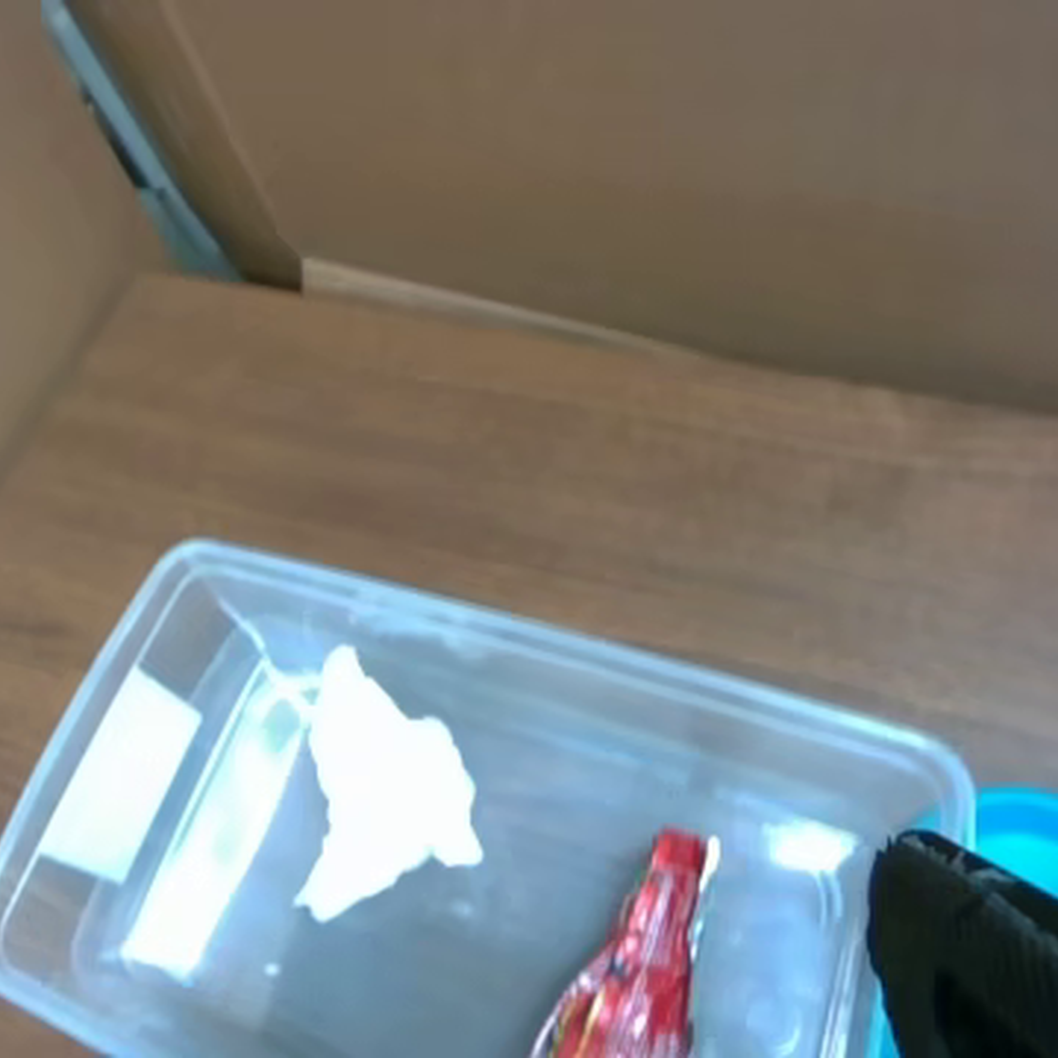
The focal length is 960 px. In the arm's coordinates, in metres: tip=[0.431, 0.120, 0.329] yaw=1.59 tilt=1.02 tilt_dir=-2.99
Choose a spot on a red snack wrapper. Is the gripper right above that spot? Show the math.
Red snack wrapper: at (624, 1012)
Spot straight below the gripper: (588, 1054)
Error right in the picture: about 0.015 m
Error up in the picture: about 0.013 m
Picture right, in the arm's axes = (cos(yaw), sin(yaw)) = (cos(1.59), sin(1.59)) = (-0.019, 1.000)
Picture up, in the arm's axes = (-sin(yaw), cos(yaw)) = (-1.000, -0.019)
Move = error right * picture right + error up * picture up = 0.015 * (-0.019, 1.000) + 0.013 * (-1.000, -0.019) = (-0.013, 0.015) m
New position = tip + move = (0.431, 0.120) + (-0.013, 0.015) = (0.418, 0.135) m
Distance to move = sqrt((-0.013)^2 + 0.015^2) = 0.01985 m
Lined up (within 0.02 m)? 0.01985 < 0.02, so yes
